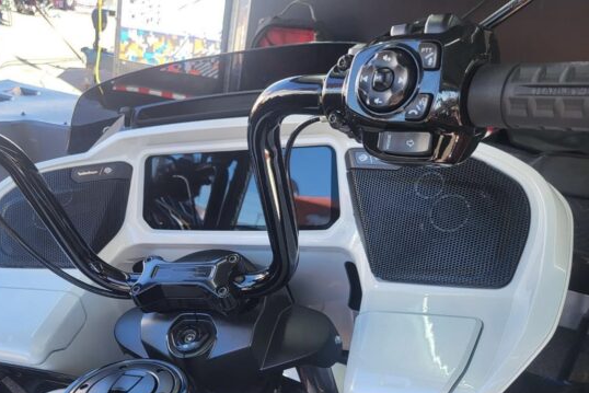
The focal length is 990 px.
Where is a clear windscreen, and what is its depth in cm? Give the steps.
Position in the image: (194, 87)
Edges: (71, 119), (349, 45)
Size in the image = √((349 - 71)² + (119 - 45)²) = 288 px
Physical size ≈ 39.6 cm
Depth = focal length · physical size / size in the image = 990 · 39.6 / 288 = 136.1 cm
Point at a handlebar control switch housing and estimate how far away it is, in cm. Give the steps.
Position in the image: (412, 90)
Edges: (346, 131), (493, 39)
Size in the image = √((493 - 346)² + (131 - 39)²) = 173 px
Physical size ≈ 12.9 cm
Depth = focal length · physical size / size in the image = 990 · 12.9 / 173 = 73.8 cm
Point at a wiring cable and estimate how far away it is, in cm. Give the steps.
Position in the image: (293, 139)
Edges: (286, 175), (312, 117)
Size in the image = √((312 - 286)² + (175 - 117)²) = 64 px
Physical size ≈ 6.1 cm
Depth = focal length · physical size / size in the image = 990 · 6.1 / 64 = 94.4 cm
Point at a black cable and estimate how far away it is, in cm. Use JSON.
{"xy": [52, 265], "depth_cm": 106.3}
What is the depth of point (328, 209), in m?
1.152
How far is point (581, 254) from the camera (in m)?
2.050
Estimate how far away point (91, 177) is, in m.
1.259
